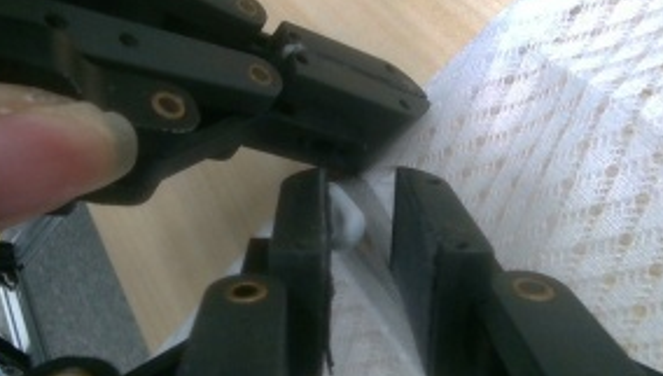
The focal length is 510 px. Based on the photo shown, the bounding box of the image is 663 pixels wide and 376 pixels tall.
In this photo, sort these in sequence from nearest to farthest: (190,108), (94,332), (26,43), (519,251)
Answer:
(26,43)
(190,108)
(519,251)
(94,332)

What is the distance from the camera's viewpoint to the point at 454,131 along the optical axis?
12.5 cm

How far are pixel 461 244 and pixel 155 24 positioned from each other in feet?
0.229

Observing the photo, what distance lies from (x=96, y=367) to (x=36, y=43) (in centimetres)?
4.1

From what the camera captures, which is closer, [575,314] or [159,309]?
[575,314]

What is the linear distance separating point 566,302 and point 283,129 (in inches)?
2.46

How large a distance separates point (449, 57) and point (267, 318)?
0.093 meters

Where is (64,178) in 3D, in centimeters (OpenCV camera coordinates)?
(-3.5, -0.1, 6.4)

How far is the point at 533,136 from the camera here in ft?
0.382

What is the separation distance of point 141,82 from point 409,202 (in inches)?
1.88

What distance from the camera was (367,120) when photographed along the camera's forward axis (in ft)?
0.372

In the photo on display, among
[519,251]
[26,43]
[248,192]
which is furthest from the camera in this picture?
[248,192]

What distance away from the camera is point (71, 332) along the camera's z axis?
1083 mm

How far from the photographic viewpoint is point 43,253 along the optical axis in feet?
3.887

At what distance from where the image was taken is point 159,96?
0.081 metres

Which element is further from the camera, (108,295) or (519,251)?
(108,295)

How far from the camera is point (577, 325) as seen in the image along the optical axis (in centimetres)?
6.2

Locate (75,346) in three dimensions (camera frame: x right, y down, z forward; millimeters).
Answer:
(-546, 339, 1069)

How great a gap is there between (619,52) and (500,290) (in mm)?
73

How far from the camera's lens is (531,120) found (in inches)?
4.62

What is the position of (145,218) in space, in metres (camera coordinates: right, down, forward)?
(-0.065, 0.010, 0.175)

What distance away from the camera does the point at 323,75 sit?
10.3cm
